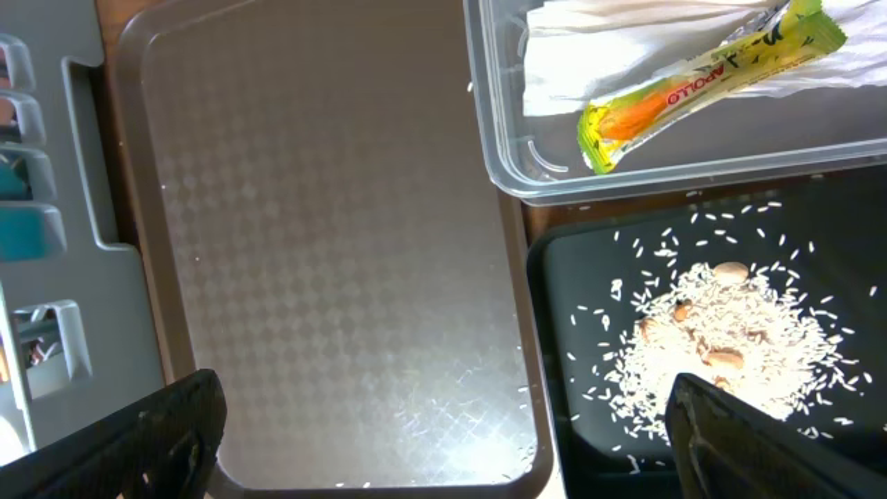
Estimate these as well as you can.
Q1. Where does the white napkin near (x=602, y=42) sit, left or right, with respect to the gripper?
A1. right

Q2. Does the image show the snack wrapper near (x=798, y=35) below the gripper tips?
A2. no

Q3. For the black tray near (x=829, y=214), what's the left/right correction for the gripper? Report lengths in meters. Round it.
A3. right by 0.22

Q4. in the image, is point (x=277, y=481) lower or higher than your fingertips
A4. lower

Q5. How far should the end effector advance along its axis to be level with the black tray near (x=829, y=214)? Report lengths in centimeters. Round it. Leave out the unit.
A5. 17

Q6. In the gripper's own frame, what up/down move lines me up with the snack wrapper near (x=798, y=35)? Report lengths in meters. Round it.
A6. up by 0.08

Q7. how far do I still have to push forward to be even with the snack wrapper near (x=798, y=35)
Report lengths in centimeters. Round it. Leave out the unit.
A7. 18

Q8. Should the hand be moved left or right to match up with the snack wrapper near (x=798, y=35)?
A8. right

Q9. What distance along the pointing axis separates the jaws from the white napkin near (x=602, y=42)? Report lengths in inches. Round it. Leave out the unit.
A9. 8

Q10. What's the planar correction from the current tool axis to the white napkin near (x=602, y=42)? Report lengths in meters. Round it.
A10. right by 0.09 and up by 0.07

